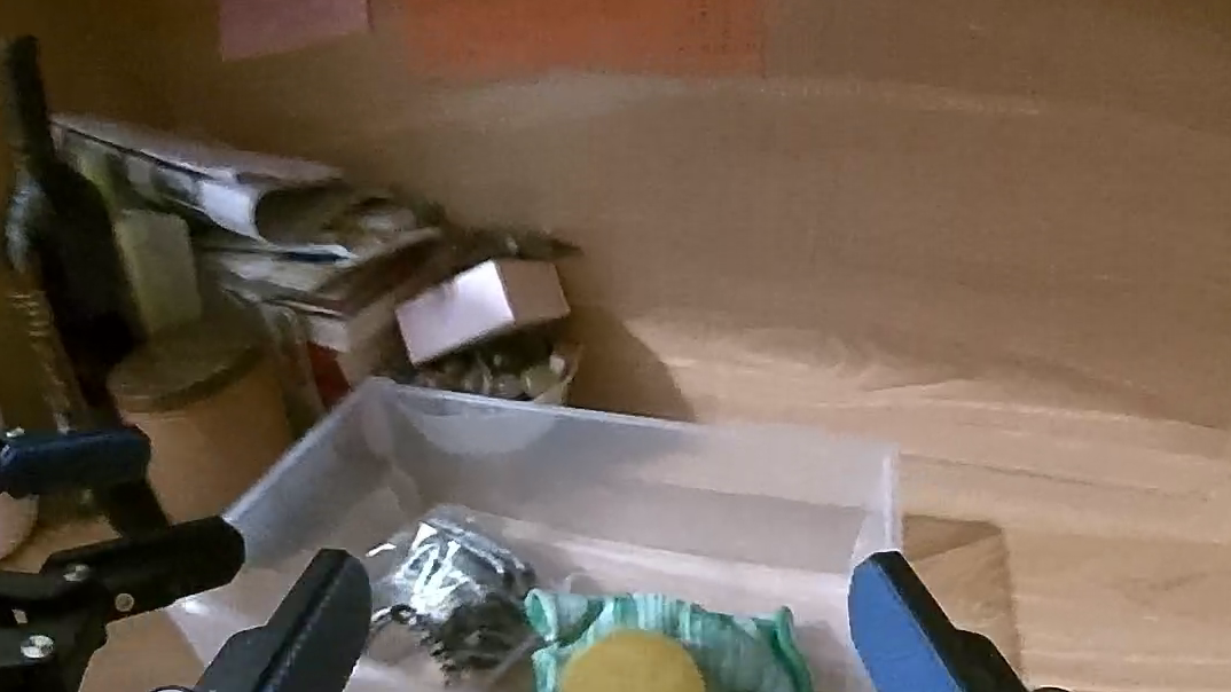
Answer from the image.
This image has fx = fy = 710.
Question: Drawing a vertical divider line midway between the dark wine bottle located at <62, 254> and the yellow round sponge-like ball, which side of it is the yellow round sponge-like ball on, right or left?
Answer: right

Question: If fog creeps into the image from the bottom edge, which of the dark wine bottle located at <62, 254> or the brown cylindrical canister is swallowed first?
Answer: the brown cylindrical canister

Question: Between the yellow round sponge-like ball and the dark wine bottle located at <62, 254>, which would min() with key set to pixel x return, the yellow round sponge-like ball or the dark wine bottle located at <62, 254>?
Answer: the dark wine bottle

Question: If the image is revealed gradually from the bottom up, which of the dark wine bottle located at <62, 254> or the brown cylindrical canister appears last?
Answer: the dark wine bottle

